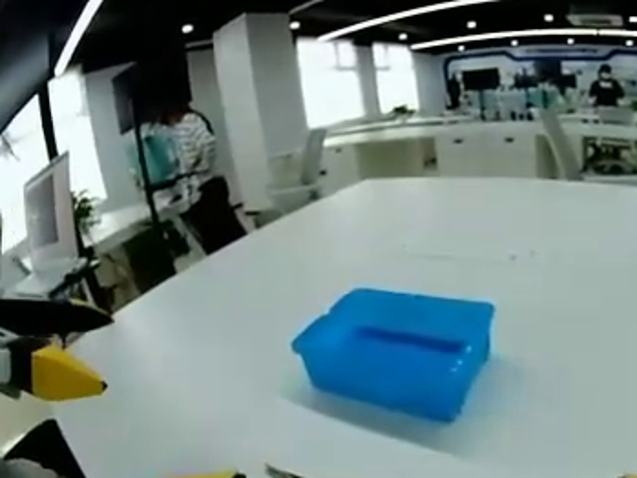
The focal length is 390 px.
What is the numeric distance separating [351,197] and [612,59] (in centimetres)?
519.1

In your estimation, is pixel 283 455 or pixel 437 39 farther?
pixel 437 39

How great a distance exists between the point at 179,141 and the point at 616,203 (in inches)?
81.81

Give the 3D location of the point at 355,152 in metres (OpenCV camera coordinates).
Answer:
(0.291, -0.753, 3.308)

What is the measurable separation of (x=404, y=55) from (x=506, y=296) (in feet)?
20.61

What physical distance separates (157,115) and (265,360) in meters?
1.64

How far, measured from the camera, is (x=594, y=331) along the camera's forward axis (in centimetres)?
32.6

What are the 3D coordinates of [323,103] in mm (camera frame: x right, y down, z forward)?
(-7, -2065, 5674)

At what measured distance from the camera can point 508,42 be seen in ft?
15.45

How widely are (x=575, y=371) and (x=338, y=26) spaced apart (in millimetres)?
5993

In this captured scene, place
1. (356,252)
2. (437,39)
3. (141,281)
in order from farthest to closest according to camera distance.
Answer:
(437,39), (141,281), (356,252)

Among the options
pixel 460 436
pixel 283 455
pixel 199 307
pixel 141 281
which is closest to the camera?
pixel 460 436

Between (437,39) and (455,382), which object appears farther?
(437,39)

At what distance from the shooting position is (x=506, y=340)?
0.36 meters

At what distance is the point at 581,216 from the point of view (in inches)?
25.34

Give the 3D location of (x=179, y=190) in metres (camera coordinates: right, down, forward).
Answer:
(-0.903, -0.323, 2.371)

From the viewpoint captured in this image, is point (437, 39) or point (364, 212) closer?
point (364, 212)

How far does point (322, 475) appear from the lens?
265 mm

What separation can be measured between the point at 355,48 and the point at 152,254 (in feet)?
16.38

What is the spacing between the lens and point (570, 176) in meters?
1.06

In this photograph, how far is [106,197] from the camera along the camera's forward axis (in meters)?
4.06

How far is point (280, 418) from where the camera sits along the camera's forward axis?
341mm

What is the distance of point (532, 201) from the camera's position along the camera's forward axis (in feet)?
2.58
